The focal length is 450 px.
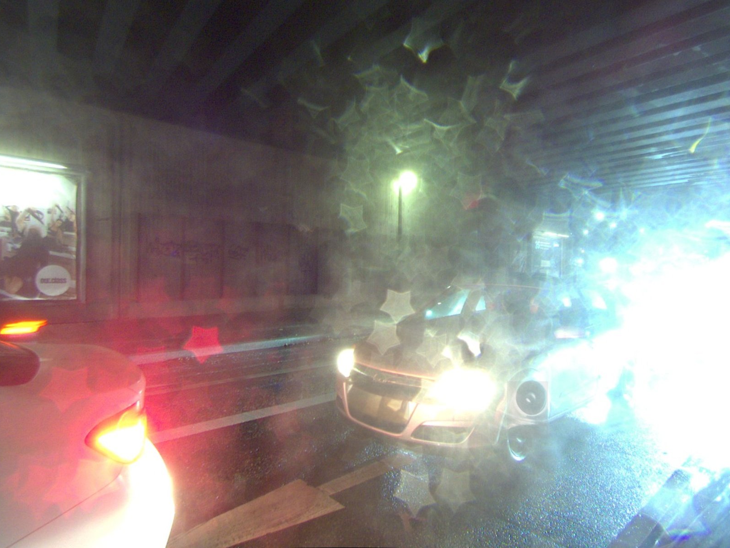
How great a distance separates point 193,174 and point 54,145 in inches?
117

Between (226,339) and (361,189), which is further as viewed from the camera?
(361,189)

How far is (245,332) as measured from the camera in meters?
9.14

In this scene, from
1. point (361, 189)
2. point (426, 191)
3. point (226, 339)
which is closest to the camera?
point (226, 339)

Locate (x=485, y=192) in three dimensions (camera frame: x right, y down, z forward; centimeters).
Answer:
(589, -381, 2236)

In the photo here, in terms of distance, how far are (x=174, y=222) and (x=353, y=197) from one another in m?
6.10

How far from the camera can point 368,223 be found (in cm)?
1558

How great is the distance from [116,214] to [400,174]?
9.88m

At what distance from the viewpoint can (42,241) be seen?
8.91 meters

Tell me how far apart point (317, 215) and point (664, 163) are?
12.8m

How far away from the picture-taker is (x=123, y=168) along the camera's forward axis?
10.1 meters

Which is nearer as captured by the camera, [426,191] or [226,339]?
[226,339]

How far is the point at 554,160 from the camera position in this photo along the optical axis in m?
17.0

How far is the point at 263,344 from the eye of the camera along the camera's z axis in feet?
27.9

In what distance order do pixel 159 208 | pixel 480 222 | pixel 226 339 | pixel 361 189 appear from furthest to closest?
pixel 480 222, pixel 361 189, pixel 159 208, pixel 226 339

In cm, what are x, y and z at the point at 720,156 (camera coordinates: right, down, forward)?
(1192, -379, 1570)

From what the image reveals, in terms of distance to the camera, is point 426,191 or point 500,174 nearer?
point 426,191

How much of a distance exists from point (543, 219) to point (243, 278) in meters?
18.3

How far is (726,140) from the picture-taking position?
13.8 m

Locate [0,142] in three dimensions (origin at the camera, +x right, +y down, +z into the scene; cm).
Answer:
(-708, -245, 847)

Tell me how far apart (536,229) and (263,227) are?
54.6 ft

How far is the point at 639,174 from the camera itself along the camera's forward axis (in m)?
18.6

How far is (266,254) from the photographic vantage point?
1275cm
